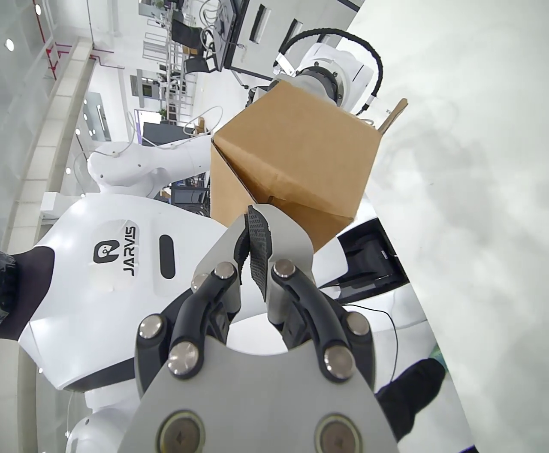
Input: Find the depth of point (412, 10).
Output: 377 millimetres.
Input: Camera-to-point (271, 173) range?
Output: 113 millimetres.
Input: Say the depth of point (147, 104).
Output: 5030 millimetres.
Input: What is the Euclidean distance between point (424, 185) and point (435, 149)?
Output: 70 millimetres.
